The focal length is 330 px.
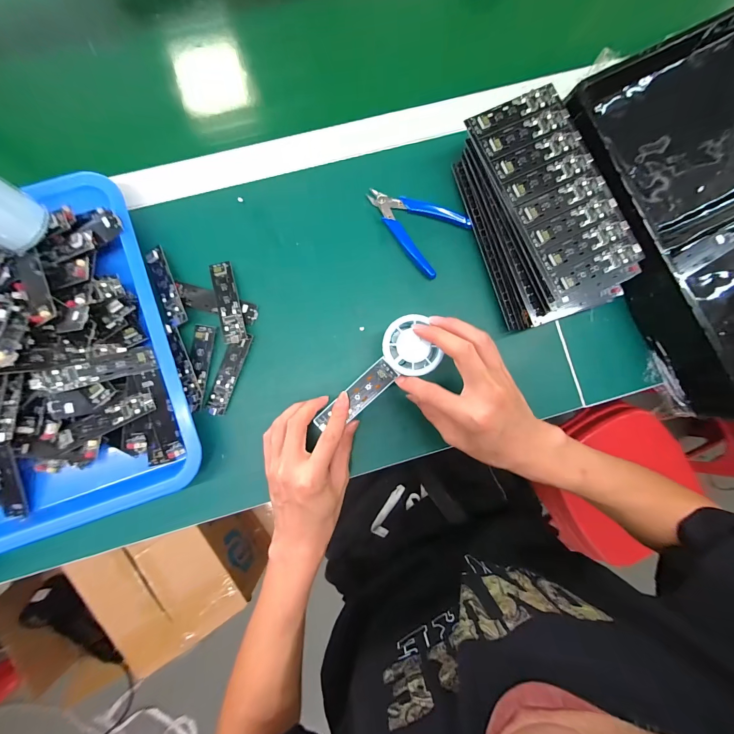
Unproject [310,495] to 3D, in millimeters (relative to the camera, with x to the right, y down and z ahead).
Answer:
(-49, 110, 281)

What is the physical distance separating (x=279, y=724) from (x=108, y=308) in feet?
1.364

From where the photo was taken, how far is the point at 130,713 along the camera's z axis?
1.014 meters

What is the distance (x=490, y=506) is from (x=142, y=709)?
54.37 inches

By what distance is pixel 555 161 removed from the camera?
1.055 ft

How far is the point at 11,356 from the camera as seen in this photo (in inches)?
10.36

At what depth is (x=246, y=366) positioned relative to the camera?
35.2 cm

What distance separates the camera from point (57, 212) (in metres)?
0.328

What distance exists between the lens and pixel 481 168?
0.330 meters

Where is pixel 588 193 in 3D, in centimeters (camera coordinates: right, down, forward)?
(21.8, -17.0, 32.1)

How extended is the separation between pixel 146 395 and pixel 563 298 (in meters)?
0.409

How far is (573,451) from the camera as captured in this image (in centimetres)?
29.4

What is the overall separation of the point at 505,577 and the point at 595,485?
0.385 ft

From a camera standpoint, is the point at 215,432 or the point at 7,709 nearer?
the point at 215,432

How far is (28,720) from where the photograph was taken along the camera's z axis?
0.985 meters

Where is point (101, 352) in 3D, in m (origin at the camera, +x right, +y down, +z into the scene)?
(-0.252, -0.014, 0.310)

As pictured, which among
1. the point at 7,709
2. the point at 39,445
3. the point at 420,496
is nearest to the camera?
the point at 39,445

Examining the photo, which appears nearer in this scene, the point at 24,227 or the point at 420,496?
the point at 24,227

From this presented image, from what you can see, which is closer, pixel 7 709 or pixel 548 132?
pixel 548 132

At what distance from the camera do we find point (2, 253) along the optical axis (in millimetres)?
317

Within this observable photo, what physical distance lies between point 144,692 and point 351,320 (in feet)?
4.812

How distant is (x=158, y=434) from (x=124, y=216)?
220 millimetres

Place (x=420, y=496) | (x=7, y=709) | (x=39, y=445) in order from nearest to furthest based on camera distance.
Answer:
(x=39, y=445) < (x=420, y=496) < (x=7, y=709)
